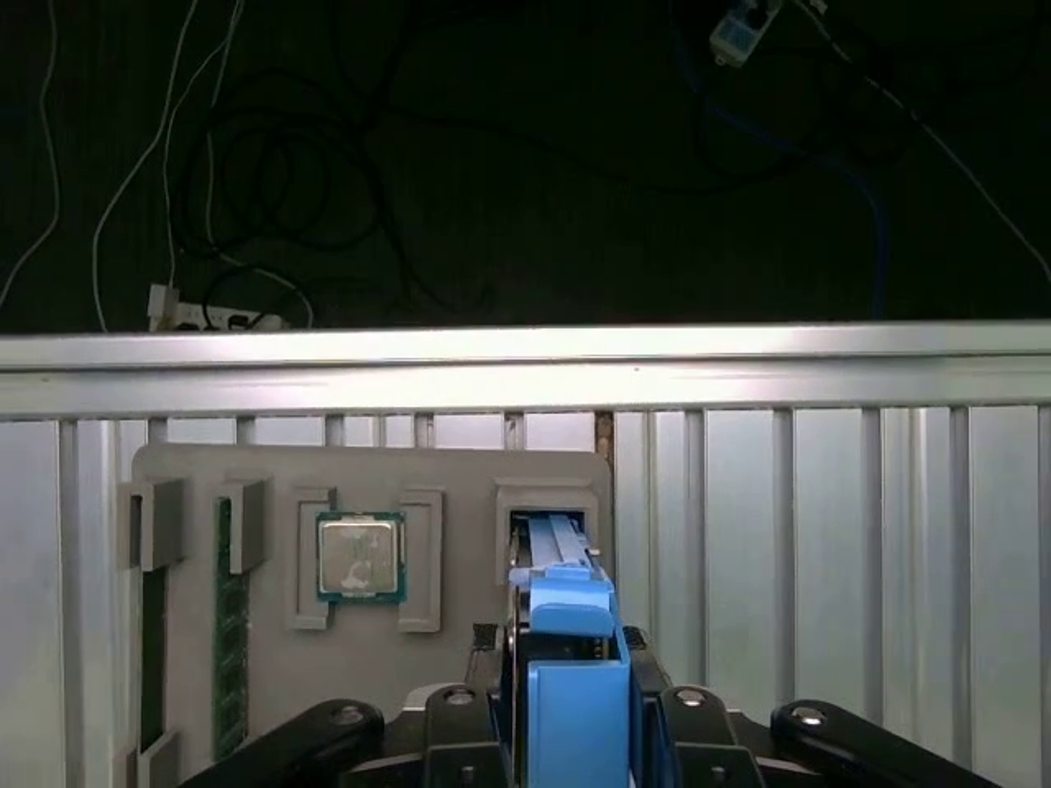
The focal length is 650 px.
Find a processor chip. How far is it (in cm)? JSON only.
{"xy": [358, 542], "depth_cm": 26.9}
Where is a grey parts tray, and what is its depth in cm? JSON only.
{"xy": [316, 652], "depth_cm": 28.0}
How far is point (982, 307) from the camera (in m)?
1.126
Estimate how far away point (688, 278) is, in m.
1.122
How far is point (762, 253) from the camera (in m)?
1.122
